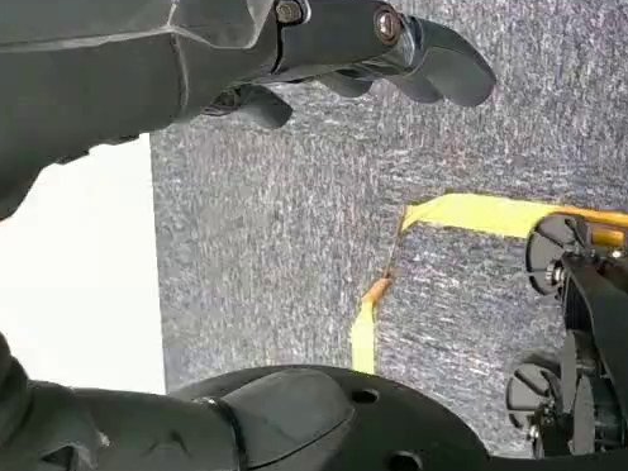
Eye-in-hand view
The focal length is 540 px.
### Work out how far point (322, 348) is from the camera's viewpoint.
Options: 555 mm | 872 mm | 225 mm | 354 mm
872 mm

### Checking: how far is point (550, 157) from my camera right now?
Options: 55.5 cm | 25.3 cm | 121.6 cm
55.5 cm

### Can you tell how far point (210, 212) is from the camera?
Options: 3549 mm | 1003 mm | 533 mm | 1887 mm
1003 mm

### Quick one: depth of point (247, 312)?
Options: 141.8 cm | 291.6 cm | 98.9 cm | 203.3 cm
98.9 cm

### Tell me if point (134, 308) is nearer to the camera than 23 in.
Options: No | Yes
No

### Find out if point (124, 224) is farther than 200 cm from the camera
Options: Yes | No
No

